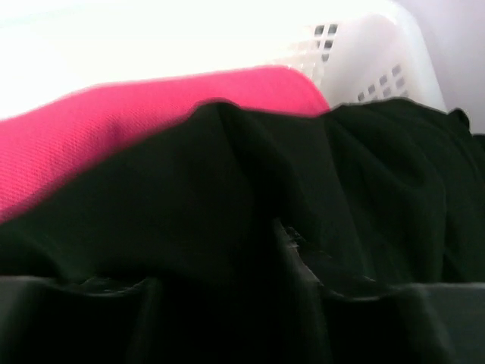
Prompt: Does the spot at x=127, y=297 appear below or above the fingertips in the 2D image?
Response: In the 2D image, the spot at x=127, y=297 is below the fingertips.

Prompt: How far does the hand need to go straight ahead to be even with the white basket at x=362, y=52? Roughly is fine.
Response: Roughly 6 inches ahead of the tips.

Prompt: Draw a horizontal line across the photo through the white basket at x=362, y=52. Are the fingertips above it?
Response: No.

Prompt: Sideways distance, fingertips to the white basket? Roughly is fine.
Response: Maybe 4 inches to the right.

